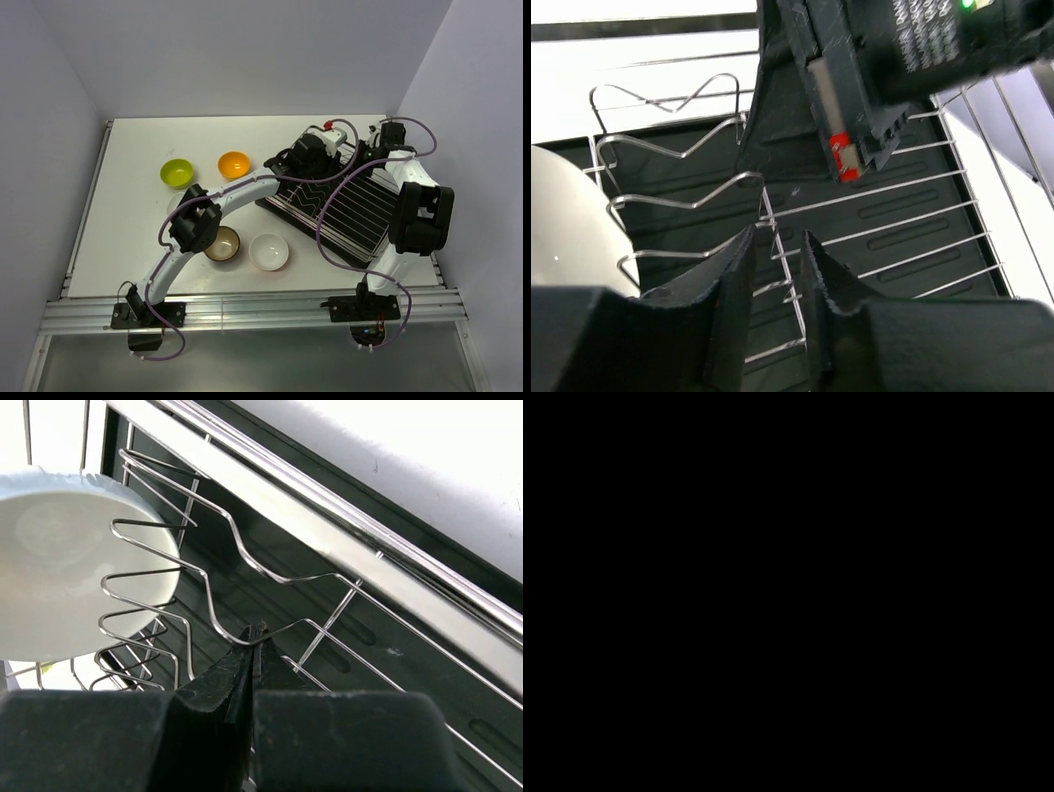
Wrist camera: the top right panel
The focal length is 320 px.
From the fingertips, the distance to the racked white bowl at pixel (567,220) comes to 0.147 m.
